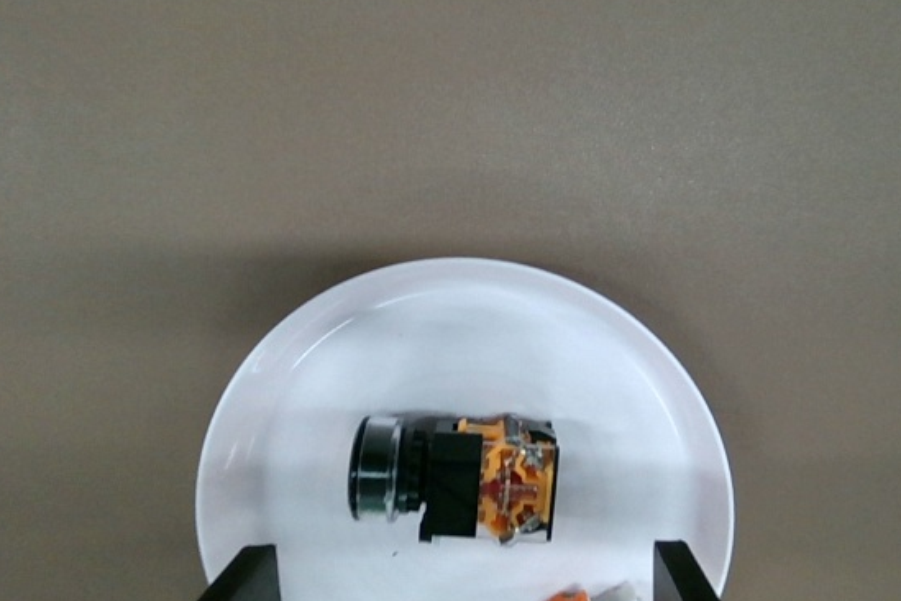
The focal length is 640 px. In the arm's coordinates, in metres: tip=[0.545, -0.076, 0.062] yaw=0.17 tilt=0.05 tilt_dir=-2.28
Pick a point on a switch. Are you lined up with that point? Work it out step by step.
Switch: at (455, 480)
Going straight down, the gripper lands at: (476, 494)
Gap right in the image ≈ -0.006 m
Gap up in the image ≈ 0.005 m
Image right, in the arm's axes = (cos(yaw), sin(yaw)) = (cos(0.17), sin(0.17)) = (0.986, 0.169)
Image up, in the arm's axes = (-sin(yaw), cos(yaw)) = (-0.169, 0.986)
Move = gap right * image right + gap up * image up = -0.006 * (0.986, 0.169) + 0.005 * (-0.169, 0.986) = (-0.007, 0.004) m
New position = tip + move = (0.545, -0.076) + (-0.007, 0.004) = (0.538, -0.072) m
Length of the move = sqrt((-0.007)^2 + 0.004^2) = 0.008 m
Lined up (within 0.02 m)? 0.008 < 0.02, so yes
